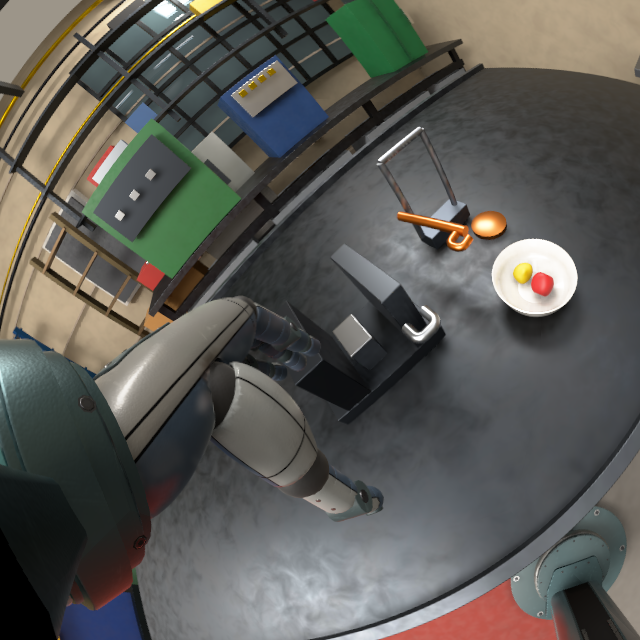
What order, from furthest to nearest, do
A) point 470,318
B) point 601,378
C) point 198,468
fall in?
point 198,468 > point 470,318 > point 601,378

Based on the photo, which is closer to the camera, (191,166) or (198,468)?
(198,468)

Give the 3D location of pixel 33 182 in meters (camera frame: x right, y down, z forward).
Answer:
(-2.875, -1.380, 1.504)

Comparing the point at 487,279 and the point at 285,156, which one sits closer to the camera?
the point at 487,279

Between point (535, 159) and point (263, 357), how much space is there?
101.9cm

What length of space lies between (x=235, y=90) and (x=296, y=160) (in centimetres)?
153.5

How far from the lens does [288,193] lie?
7.122 ft

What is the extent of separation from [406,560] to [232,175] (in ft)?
8.773

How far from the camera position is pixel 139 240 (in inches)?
69.73

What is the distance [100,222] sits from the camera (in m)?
1.552

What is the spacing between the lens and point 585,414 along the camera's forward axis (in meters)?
0.280

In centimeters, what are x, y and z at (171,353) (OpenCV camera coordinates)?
(-4.0, 0.9, 6.9)

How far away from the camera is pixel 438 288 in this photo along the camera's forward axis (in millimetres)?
579

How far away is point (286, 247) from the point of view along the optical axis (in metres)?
1.104

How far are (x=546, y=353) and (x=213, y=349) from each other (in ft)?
1.678

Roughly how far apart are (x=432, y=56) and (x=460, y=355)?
295.4cm

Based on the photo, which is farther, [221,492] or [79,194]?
[79,194]

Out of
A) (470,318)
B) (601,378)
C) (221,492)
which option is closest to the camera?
(601,378)

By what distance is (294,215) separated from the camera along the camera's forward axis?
118.3cm

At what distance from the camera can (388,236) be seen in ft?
2.508

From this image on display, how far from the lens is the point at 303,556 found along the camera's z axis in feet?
1.419

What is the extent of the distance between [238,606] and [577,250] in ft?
3.687

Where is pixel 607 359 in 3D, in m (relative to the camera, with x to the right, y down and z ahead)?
(0.474, 0.065, 0.286)
